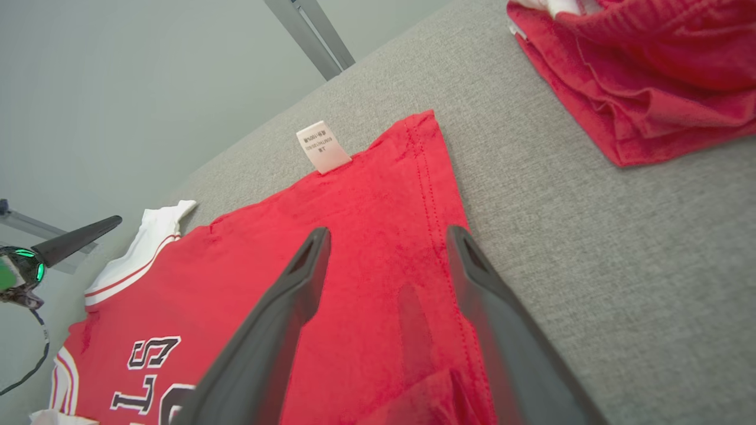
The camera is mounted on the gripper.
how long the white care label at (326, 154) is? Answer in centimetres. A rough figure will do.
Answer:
3 cm.
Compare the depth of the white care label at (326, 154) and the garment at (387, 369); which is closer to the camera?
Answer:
The garment.
